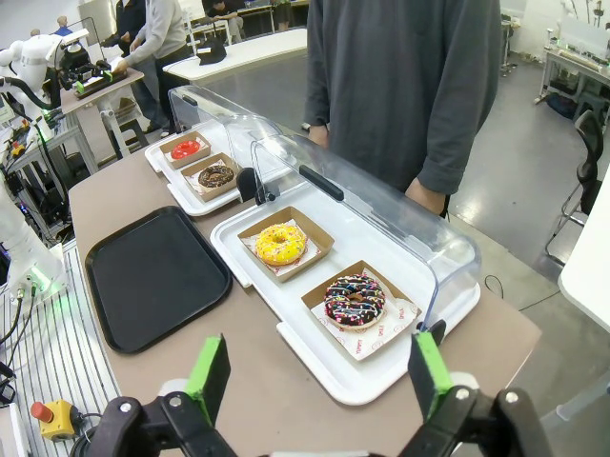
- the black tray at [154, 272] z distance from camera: 643 mm
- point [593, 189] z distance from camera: 1186 mm
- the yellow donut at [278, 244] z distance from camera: 618 mm
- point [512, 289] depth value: 1429 mm
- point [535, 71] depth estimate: 3883 mm
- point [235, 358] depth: 500 mm
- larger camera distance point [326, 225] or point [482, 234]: Point [482, 234]
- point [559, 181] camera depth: 2025 mm
